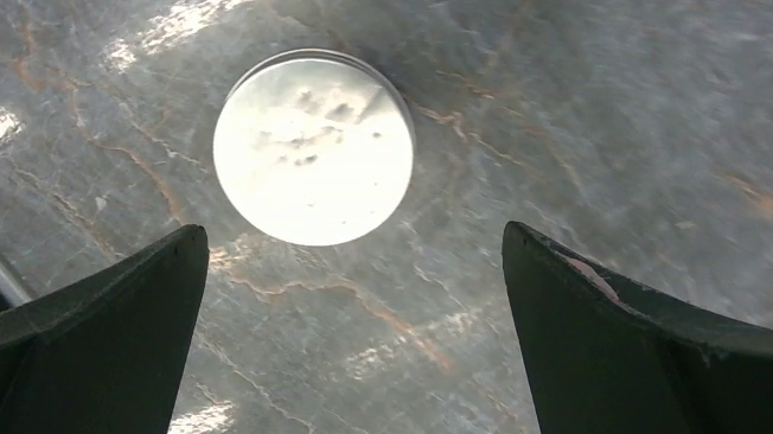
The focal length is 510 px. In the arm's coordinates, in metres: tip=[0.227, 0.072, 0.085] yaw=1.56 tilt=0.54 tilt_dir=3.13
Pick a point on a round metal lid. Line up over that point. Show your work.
Round metal lid: at (314, 129)
Spot straight below the gripper: (353, 163)
Gap right in the picture ≈ -0.016 m
Gap up in the picture ≈ 0.015 m
Picture right, in the arm's axes = (cos(yaw), sin(yaw)) = (cos(1.56), sin(1.56)) = (0.011, 1.000)
Picture up, in the arm's axes = (-sin(yaw), cos(yaw)) = (-1.000, 0.011)
Move = gap right × picture right + gap up × picture up = -0.016 × (0.011, 1.000) + 0.015 × (-1.000, 0.011) = (-0.015, -0.016) m
Target = tip + move = (0.227, 0.072) + (-0.015, -0.016) = (0.212, 0.056) m
Distance to move = √((-0.015)² + (-0.016)²) = 0.022 m
Lined up already (within 0.02 m)? 0.022 ≥ 0.02, so no
